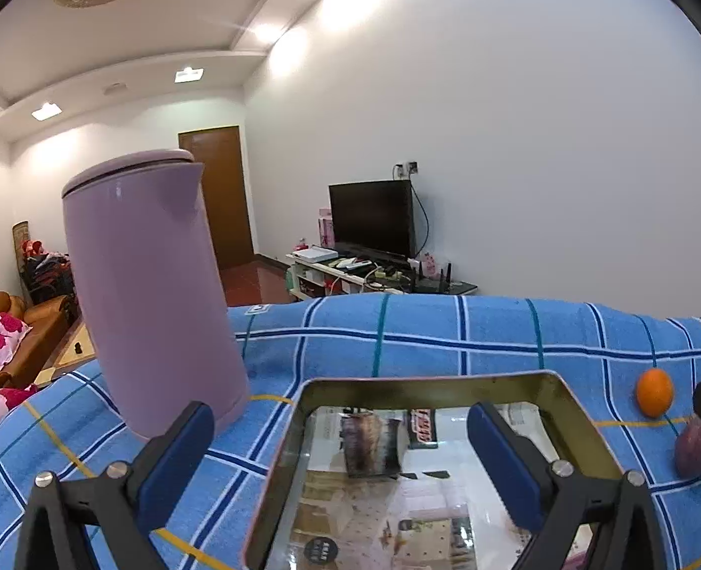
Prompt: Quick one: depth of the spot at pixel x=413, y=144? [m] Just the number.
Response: 1.640

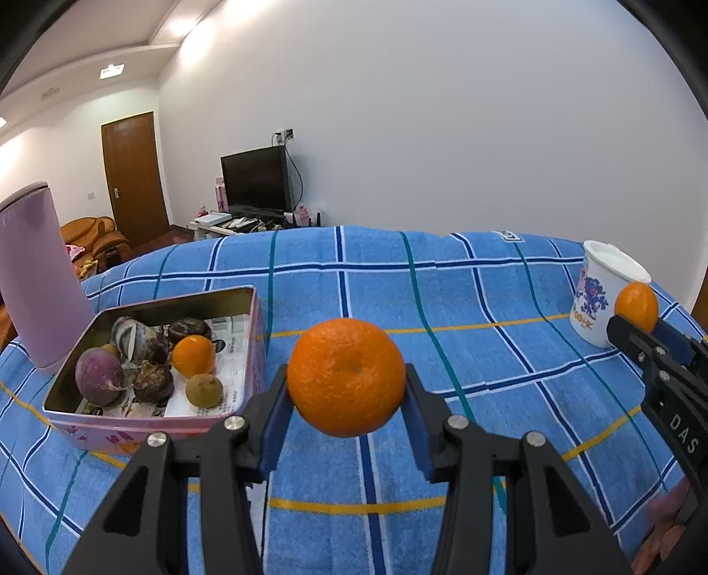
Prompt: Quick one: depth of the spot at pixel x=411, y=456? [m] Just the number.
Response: 0.144

